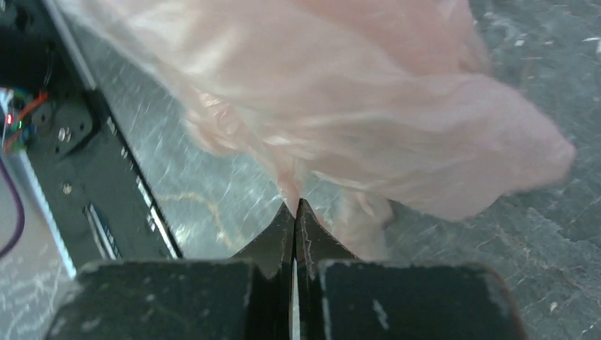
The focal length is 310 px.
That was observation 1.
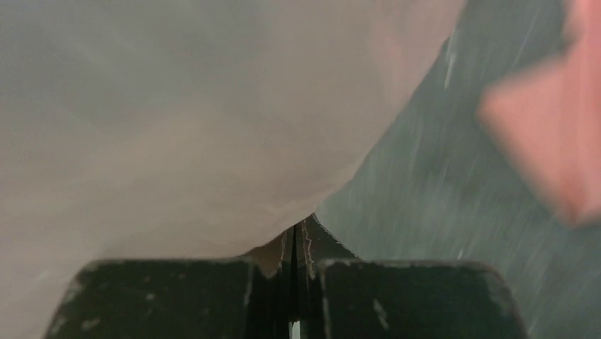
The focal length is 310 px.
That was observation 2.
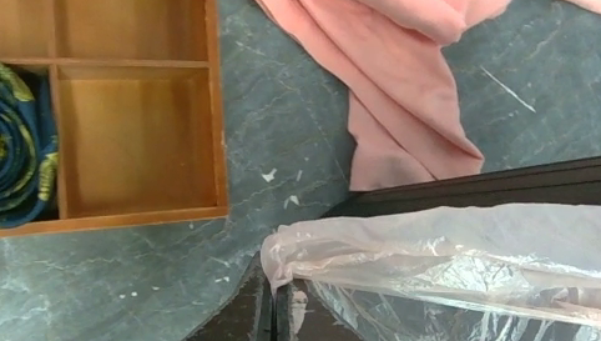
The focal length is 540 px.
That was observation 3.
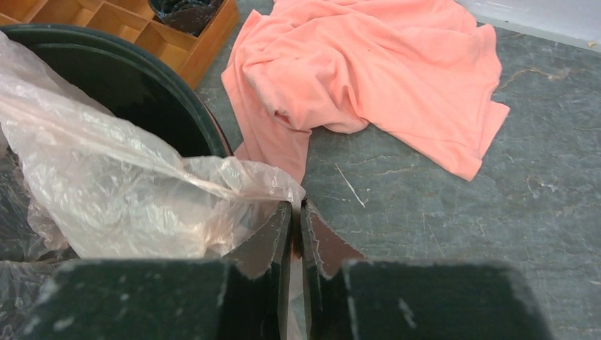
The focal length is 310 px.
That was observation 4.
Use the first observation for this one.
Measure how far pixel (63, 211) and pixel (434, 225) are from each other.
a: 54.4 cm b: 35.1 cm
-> b
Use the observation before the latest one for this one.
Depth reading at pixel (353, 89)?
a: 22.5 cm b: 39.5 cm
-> b
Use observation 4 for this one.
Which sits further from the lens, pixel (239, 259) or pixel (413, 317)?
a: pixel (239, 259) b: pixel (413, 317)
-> a
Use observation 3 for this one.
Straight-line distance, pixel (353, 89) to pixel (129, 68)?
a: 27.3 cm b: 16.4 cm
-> b
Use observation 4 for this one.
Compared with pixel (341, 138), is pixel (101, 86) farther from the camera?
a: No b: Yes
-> a
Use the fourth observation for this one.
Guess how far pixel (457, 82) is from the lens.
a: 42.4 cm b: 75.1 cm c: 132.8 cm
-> a
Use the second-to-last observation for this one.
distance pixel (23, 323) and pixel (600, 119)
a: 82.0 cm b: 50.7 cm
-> b
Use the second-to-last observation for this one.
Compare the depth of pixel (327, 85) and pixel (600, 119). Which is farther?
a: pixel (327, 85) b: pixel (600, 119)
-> b
